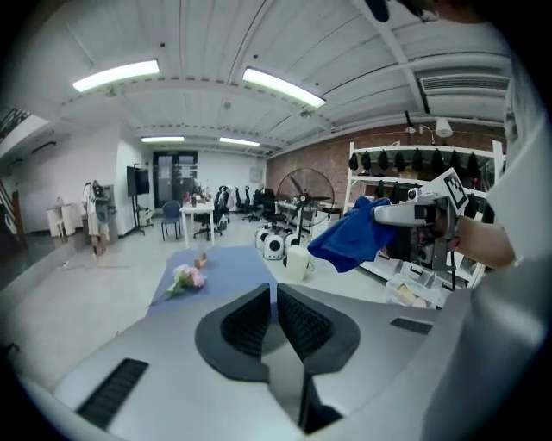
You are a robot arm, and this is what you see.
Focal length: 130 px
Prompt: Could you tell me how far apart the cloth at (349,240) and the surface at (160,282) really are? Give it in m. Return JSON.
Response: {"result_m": 0.81}

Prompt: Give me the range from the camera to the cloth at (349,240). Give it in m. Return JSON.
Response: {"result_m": 0.18}

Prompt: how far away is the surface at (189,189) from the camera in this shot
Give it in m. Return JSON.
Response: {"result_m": 4.56}

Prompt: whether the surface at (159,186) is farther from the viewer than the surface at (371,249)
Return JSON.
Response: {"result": true}

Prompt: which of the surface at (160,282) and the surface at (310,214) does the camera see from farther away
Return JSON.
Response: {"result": "surface at (310,214)"}

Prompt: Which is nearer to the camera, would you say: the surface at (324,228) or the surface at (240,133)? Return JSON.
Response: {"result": "surface at (324,228)"}

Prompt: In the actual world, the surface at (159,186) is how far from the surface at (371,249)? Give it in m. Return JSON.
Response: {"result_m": 6.12}

